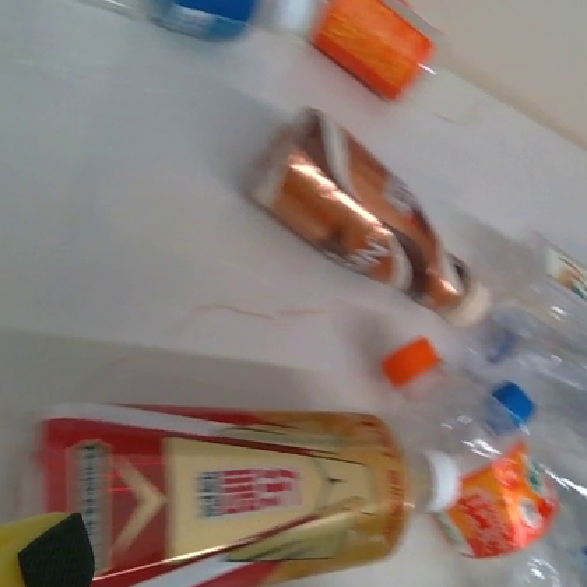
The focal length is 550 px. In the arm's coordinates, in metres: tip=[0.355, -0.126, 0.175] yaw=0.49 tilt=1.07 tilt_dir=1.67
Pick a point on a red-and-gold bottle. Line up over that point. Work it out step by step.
Red-and-gold bottle: at (225, 496)
Where the gripper would land: (177, 579)
Offset right in the image ≈ 0.011 m
Offset up in the image ≈ 0.025 m
Image right, in the arm's axes = (cos(yaw), sin(yaw)) = (cos(0.49), sin(0.49)) = (0.882, 0.471)
Image up, in the arm's axes = (-sin(yaw), cos(yaw)) = (-0.471, 0.882)
Move = offset right · image right + offset up · image up = 0.011 · (0.882, 0.471) + 0.025 · (-0.471, 0.882) = (-0.002, 0.027) m
New position = tip + move = (0.355, -0.126) + (-0.002, 0.027) = (0.353, -0.099) m
Distance to move = √((-0.002)² + 0.027²) = 0.027 m
Lined up before the move (within 0.02 m)? 0.027 ≥ 0.02, so no
